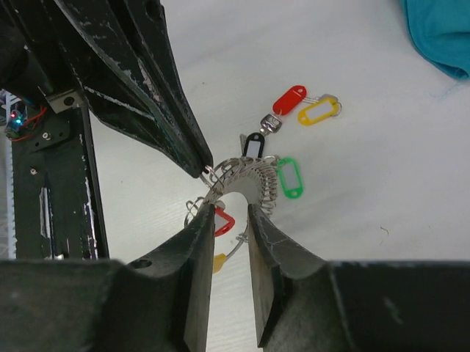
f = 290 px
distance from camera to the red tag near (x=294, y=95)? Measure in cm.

34.9 cm.

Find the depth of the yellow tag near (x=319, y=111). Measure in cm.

33.8 cm.

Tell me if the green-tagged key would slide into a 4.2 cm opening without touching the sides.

Yes.

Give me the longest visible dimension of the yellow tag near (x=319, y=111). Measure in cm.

5.0 cm.

